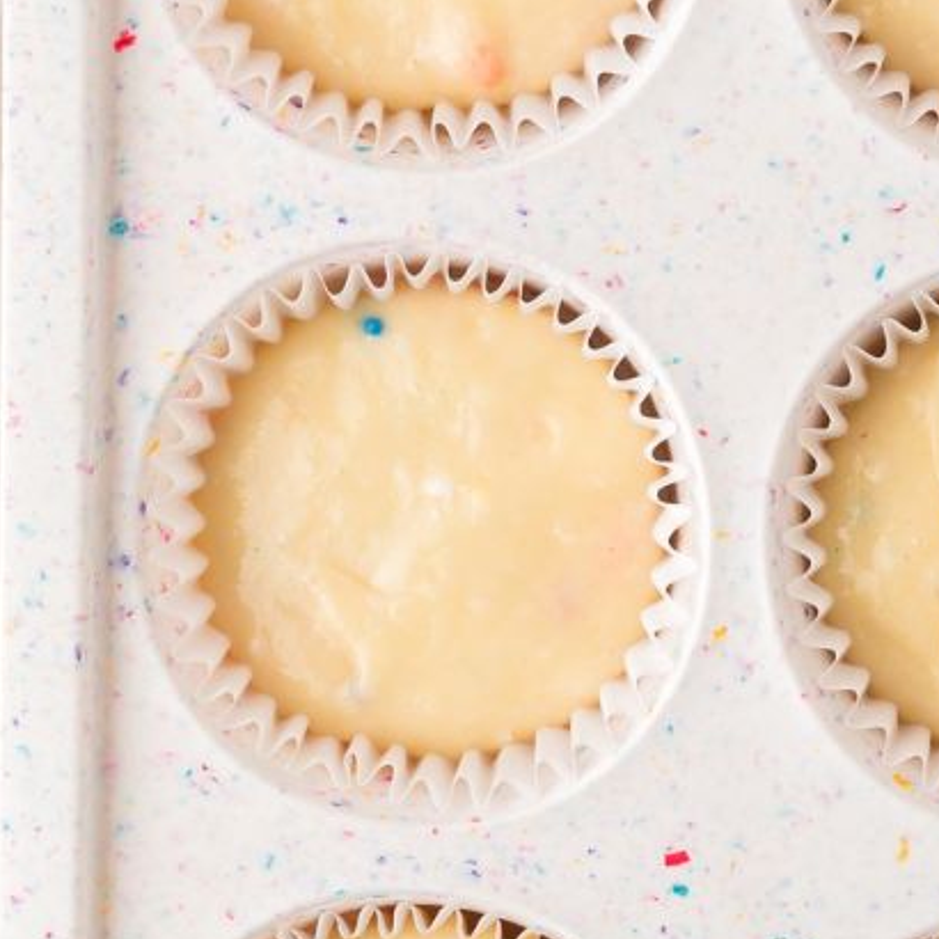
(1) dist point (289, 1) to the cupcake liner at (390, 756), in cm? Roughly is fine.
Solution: 10 cm
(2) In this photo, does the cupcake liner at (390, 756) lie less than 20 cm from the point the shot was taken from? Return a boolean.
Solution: false
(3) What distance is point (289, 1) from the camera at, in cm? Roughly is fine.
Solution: 59 cm
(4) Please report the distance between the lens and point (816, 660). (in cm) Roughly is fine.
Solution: 58 cm
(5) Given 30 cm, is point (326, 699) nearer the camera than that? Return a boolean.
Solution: false
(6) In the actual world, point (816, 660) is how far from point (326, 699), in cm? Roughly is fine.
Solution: 6 cm
